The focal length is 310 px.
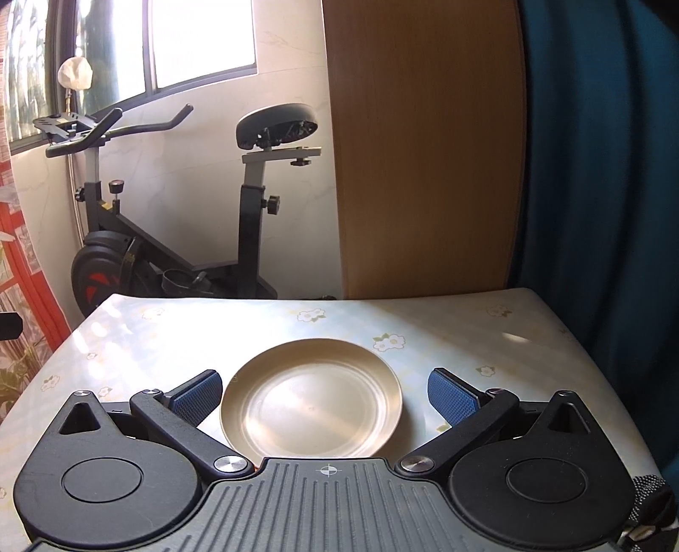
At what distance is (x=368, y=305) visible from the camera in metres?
0.507

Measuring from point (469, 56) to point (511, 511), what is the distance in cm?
50.7

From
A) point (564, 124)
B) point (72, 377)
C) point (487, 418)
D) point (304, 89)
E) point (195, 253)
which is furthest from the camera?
point (195, 253)

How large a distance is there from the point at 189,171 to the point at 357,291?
848 mm

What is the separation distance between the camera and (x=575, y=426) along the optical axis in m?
0.066

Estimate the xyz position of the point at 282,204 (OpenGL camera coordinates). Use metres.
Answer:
(-0.153, 0.324, -1.070)

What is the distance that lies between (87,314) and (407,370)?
126.0 cm

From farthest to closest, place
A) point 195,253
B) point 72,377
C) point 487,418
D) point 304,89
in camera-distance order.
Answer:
point 195,253
point 304,89
point 72,377
point 487,418

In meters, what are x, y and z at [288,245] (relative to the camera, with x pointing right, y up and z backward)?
(-0.138, 0.193, -1.153)

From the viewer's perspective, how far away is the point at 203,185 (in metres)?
1.037

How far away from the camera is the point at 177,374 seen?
0.391m

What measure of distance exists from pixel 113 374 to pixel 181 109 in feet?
3.065

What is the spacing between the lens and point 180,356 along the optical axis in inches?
16.77

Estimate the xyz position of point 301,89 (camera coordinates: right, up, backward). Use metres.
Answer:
(-0.079, 0.664, -0.853)

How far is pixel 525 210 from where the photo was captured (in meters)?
0.429

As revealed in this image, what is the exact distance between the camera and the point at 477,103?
1.169 feet

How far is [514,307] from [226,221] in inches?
38.47

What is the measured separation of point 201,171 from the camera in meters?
1.013

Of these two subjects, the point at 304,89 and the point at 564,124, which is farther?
the point at 304,89

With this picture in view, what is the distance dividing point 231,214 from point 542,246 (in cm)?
98.3

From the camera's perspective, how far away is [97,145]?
703 mm

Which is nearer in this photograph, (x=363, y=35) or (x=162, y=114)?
(x=363, y=35)
